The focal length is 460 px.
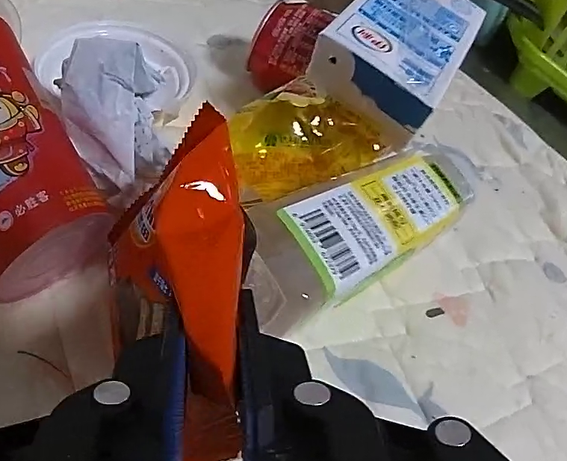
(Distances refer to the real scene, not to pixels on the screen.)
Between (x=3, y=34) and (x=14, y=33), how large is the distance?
0.058ft

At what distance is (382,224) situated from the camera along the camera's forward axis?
18.0cm

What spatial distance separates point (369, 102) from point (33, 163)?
0.149m

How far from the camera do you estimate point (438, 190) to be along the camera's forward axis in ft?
0.690

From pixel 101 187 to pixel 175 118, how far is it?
0.094 meters

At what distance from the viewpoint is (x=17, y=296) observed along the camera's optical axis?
0.505 feet

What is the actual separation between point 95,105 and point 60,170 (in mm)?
33

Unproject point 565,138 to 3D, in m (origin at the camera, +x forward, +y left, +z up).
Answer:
(0.494, -0.361, 0.103)

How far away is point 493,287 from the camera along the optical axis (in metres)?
0.265

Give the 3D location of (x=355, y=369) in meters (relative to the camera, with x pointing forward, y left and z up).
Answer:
(0.200, -0.034, -0.062)

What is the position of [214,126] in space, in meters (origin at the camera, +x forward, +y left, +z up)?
(0.146, 0.022, 0.034)

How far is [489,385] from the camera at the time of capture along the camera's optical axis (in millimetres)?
220

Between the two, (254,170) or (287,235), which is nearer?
(287,235)

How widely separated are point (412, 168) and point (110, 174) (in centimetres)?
13.6

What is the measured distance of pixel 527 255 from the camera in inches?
11.73

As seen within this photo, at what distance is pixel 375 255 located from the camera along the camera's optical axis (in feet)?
0.559

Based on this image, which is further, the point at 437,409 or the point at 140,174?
the point at 437,409

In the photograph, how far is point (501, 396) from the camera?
219 mm

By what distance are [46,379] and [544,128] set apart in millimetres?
548

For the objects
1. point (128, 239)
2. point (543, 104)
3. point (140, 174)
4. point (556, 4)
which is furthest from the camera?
point (543, 104)

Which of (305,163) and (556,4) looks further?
(556,4)

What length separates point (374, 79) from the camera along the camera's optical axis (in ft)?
0.655

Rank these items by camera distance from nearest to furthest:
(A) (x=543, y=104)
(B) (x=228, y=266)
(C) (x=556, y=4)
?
(B) (x=228, y=266) → (C) (x=556, y=4) → (A) (x=543, y=104)
